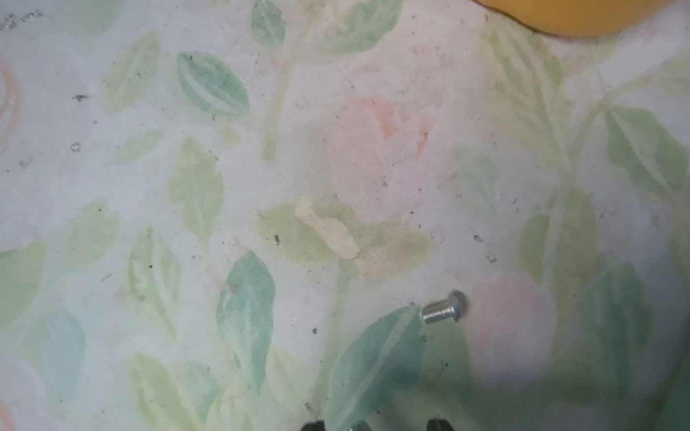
- Can you estimate how far the desktop at (38,193) is from the spot at (126,1) (cm)? Just the number.
= 8.5
- From this vantage point, how far off is the spot at (259,35) (cm)? Just the number.
= 14.8
- From this vantage point, how far off is the desktop at (38,193) (cm)? Just the number.
= 15.1
- Between the spot at (126,1) and the spot at (543,367), which is nearer the lens?
= spot at (543,367)
- Does the camera see the spot at (44,285) from a shorter distance than the spot at (535,169)?
= Nope
- More than 30 cm between the camera and the spot at (156,27)?
= Nope
- What's the camera depth reading for the spot at (184,50) (cm)? Just the number.
= 15.2
